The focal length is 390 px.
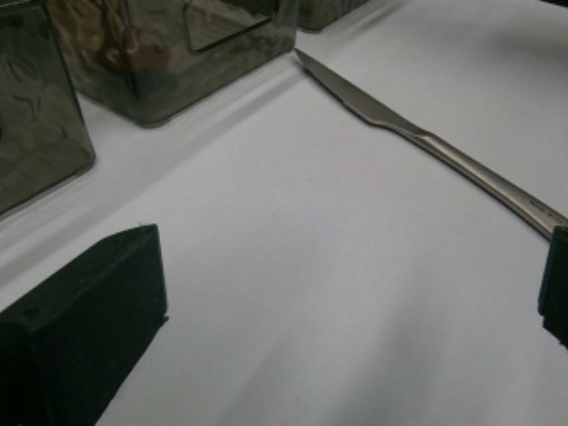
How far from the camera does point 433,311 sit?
15.2cm

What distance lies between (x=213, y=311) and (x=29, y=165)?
0.332 feet

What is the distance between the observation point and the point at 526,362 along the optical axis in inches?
5.40

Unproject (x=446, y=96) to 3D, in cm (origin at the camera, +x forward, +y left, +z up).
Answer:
(27.3, -11.9, 8.6)

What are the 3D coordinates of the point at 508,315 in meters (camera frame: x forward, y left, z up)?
(0.151, -0.093, -0.042)

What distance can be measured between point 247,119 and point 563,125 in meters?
0.223

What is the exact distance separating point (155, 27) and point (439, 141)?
164 mm

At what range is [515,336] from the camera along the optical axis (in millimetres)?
145

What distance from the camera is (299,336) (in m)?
0.143

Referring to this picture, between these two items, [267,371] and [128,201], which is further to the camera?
[128,201]

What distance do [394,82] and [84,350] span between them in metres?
0.272

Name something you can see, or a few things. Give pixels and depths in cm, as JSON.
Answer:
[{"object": "knife", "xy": [439, 144], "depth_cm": 22.0}]

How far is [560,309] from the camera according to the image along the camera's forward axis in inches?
2.92

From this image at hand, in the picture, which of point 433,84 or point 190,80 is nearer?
point 190,80

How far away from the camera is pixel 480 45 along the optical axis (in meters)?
0.341

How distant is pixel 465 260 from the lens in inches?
6.71

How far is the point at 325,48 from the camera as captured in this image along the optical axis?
31.2 cm
